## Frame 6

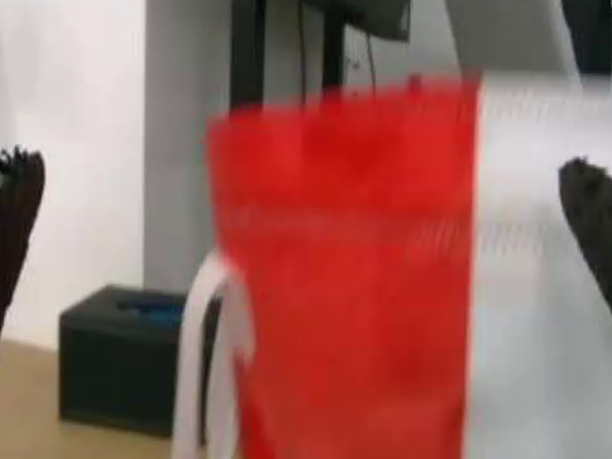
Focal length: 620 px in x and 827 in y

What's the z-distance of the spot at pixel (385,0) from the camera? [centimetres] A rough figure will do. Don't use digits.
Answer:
one hundred twenty-five centimetres
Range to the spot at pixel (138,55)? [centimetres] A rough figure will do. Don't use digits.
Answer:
eighty centimetres
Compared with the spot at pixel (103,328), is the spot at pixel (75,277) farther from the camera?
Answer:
yes
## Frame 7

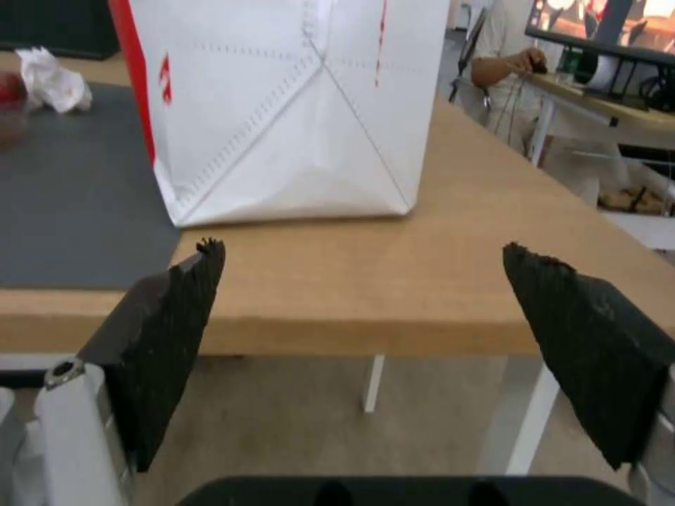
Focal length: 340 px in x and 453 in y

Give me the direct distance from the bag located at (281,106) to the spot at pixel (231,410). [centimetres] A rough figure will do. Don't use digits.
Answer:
one hundred one centimetres
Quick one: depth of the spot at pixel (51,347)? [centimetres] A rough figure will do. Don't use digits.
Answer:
nineteen centimetres
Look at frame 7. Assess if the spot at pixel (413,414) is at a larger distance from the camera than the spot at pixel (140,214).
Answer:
yes
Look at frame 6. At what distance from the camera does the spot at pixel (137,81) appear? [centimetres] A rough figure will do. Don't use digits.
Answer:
eighty centimetres
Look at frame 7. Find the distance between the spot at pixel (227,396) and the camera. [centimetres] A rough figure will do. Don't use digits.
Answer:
one hundred twelve centimetres
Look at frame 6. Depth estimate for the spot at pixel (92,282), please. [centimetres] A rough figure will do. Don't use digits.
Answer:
eighty-six centimetres
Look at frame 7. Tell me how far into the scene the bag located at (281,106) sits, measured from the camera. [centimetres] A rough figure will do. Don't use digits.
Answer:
twenty-four centimetres
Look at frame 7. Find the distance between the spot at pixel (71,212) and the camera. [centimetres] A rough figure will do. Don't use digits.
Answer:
twenty-five centimetres
